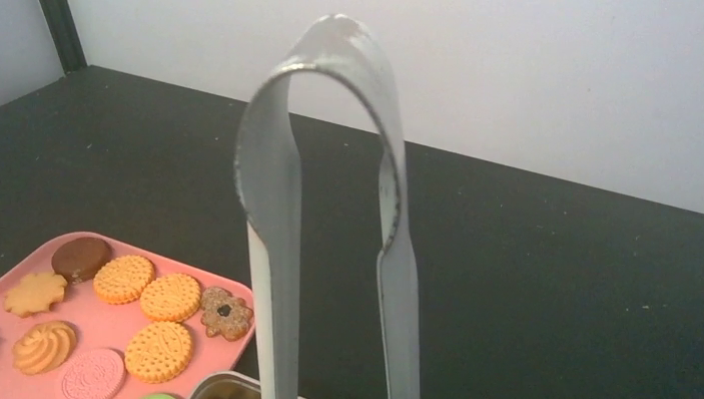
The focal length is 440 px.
> For this image, determine the depth of the spot at 358,308. Answer in a sentence.
The camera is 37.2 cm from the spot at 358,308.
> How far does the spot at 484,146 lie from the point of view of this shot? Answer in a sentence.
It's roughly 57.7 cm from the lens.
> How far into the scene is the spot at 572,42, counting from the camera? Tell me briefly.
47.1 cm from the camera.
> camera-to-spot at 617,200 minus camera-to-spot at 141,216? Answer in a sentence.
The spot at 617,200 is farther by 8.0 cm.
> Between the spot at 127,29 and the spot at 77,143, what's closest to the camera? Tell me briefly.
The spot at 77,143, by the look of it.
> Measure how far the spot at 572,42 and the spot at 141,216 are from each other. Tell me briefly.
Around 49.4 cm.
